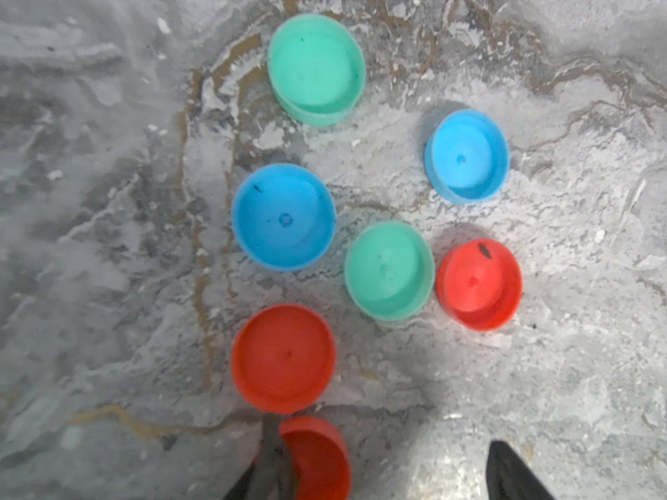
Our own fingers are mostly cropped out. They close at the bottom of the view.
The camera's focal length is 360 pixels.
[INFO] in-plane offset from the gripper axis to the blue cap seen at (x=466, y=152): 2.5 centimeters to the right, then 6.4 centimeters up.
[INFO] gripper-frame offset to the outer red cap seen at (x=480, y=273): 2.9 centimeters to the right, then 3.2 centimeters up, then 3.8 centimeters forward.
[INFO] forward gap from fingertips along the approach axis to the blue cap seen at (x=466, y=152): 5.5 centimeters.
